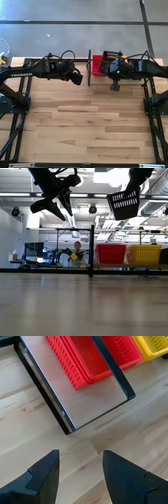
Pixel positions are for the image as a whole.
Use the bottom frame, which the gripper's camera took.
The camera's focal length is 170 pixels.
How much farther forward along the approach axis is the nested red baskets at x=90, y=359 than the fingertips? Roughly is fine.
19 centimeters
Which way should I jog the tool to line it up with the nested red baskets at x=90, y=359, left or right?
Right
